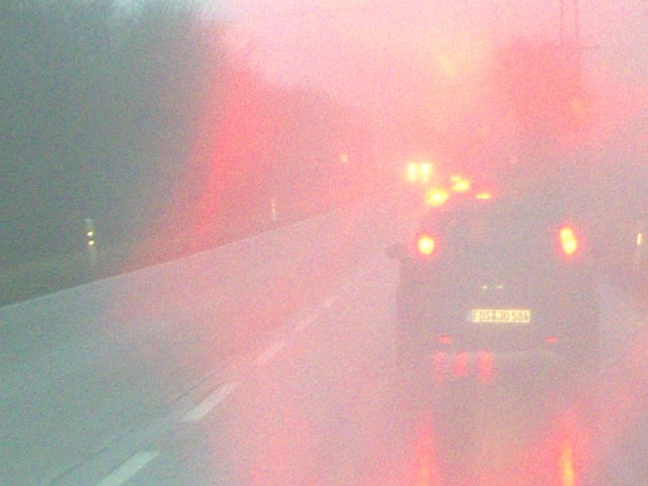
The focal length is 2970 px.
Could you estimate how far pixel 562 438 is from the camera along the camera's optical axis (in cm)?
2292

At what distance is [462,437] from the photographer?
75.2 feet

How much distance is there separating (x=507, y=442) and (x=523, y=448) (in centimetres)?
14

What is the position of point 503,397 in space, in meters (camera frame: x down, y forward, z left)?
(1.19, 22.96, -1.39)

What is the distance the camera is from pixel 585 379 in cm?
2312

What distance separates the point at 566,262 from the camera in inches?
904

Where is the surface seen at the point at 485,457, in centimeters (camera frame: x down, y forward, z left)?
(165, 2299, -125)

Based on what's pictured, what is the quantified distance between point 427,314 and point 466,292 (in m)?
0.35

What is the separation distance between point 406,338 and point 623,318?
1689 mm

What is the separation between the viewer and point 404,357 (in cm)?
2303

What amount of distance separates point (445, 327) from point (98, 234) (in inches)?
1135

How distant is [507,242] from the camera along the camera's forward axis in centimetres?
2303

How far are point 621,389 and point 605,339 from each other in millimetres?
405

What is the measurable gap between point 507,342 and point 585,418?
840 mm

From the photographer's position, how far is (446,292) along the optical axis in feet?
75.3

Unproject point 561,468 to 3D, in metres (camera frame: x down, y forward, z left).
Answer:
(1.72, 22.84, -1.83)

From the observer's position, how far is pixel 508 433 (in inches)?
904

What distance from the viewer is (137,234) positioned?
169ft
